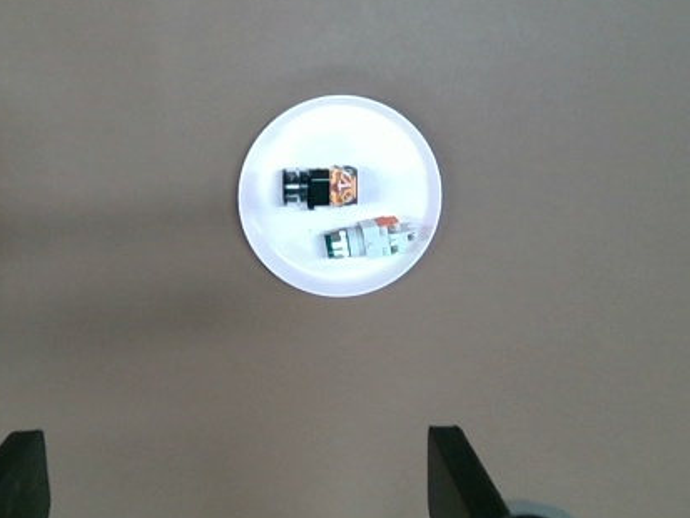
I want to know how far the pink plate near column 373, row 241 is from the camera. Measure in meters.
0.579 meters.
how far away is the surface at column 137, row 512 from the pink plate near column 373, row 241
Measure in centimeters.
37.1 centimeters.
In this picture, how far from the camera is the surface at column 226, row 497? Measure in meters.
0.665 meters.
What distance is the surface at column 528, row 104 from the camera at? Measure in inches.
23.6 inches.
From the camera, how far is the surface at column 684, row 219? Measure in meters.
0.638 meters.
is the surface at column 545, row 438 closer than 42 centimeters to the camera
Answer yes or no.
No.
